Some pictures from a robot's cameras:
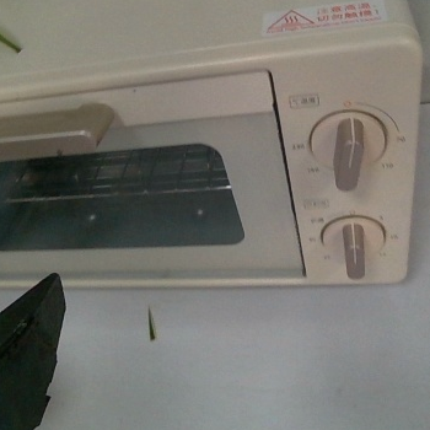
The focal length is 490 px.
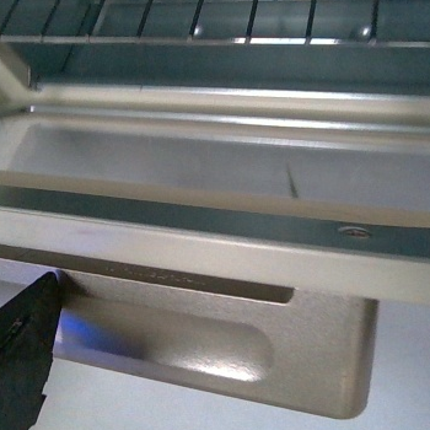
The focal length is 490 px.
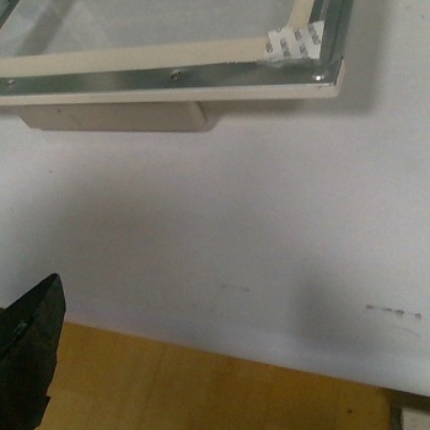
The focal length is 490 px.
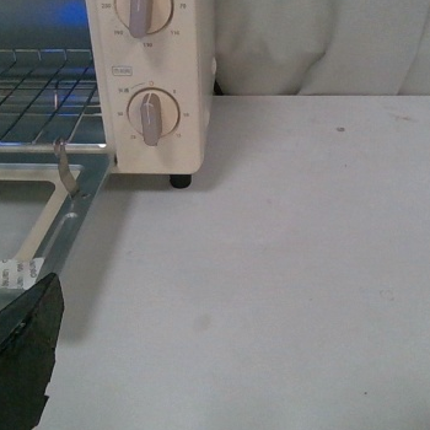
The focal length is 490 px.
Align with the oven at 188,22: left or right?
Left.
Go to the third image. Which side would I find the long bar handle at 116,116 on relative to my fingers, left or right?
Left.
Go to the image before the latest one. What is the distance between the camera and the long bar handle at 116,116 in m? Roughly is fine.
0.29m.
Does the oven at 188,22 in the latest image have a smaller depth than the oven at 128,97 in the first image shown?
Nope.
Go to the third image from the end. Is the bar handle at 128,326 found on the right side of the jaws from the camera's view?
Nope.
